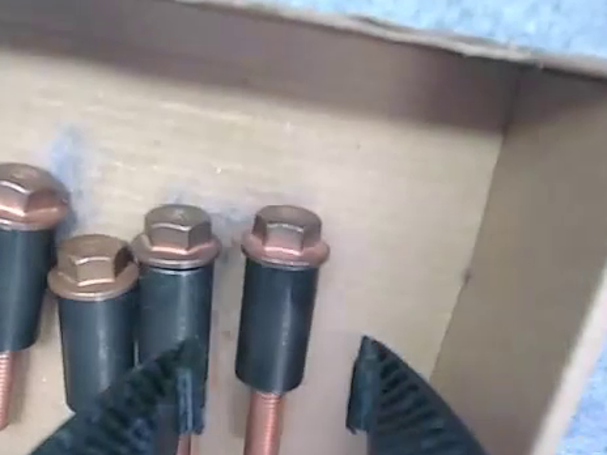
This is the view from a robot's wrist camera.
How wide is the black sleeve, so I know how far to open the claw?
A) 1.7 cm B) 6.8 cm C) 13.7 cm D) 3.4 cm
A)
